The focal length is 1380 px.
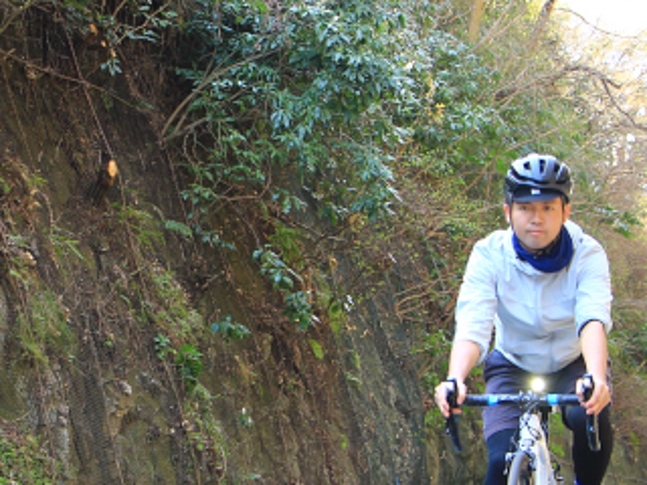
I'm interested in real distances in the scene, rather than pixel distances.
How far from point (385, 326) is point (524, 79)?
480cm

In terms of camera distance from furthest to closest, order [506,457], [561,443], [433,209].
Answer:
[561,443] > [433,209] > [506,457]

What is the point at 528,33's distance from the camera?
2487cm

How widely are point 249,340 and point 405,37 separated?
4.13 m

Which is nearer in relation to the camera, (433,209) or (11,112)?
(11,112)

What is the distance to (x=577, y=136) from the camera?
24.0 metres

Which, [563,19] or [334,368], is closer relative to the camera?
[334,368]

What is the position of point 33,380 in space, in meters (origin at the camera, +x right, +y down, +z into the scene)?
(-2.71, 1.29, 12.71)

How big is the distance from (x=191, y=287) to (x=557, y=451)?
12531 mm

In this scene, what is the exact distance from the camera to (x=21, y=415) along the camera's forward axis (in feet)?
40.7

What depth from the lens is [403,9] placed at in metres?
16.3

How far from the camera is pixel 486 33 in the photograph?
2405 cm

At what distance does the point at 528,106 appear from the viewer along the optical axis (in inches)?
904

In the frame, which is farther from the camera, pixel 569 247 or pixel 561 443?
pixel 561 443

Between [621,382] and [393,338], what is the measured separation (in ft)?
27.8

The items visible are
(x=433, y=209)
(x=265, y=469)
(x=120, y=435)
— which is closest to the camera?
(x=120, y=435)

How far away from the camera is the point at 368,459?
60.4ft

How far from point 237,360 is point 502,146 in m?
7.27

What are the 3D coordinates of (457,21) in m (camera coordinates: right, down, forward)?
(2.27, -3.75, 23.87)

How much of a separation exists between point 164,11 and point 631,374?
1595 centimetres

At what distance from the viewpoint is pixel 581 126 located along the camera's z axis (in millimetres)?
24691

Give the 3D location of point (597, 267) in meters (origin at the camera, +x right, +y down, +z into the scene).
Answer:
(1.20, 0.11, 6.13)

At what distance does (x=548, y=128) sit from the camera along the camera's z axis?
23098 mm
